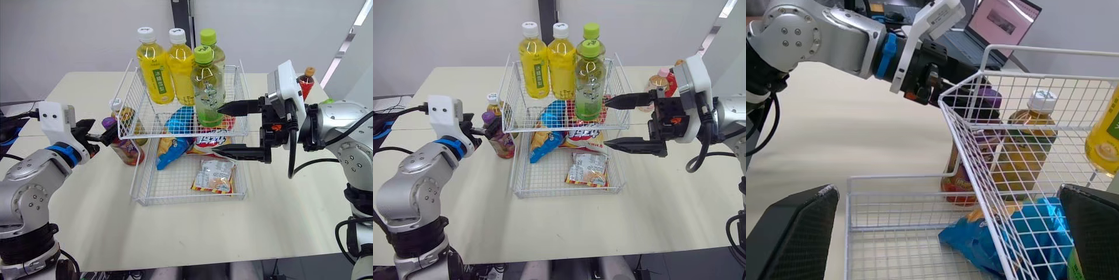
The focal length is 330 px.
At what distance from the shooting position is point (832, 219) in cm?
9.5

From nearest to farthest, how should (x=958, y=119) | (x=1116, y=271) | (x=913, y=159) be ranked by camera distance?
(x=1116, y=271) < (x=958, y=119) < (x=913, y=159)

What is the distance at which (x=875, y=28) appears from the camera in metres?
0.35

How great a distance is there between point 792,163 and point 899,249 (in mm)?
210

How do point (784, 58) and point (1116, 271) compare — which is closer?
point (1116, 271)

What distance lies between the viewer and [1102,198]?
8.3 centimetres

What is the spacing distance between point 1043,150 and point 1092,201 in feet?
1.09

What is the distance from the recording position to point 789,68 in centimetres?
34.4

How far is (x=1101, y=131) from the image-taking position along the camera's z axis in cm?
30.0

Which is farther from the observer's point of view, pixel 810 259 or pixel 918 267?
pixel 918 267

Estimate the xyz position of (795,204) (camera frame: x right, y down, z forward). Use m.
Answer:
(-0.032, 0.015, 0.075)

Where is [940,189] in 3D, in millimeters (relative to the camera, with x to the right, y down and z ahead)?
(12, 69, 458)

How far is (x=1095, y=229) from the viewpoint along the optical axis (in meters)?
0.08

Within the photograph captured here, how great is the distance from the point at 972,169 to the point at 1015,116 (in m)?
0.20

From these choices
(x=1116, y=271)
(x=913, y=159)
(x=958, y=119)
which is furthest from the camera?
(x=913, y=159)

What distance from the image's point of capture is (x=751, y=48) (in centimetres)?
32.6

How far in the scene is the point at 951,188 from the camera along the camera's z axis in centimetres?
43.6

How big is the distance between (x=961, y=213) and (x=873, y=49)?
0.23 m

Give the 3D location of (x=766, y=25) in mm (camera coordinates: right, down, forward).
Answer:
(-158, -108, 314)

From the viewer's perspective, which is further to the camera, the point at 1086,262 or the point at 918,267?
the point at 918,267

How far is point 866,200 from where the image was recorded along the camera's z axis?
0.43m

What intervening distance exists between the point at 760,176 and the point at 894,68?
24.1cm

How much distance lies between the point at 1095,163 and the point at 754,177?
0.41 metres
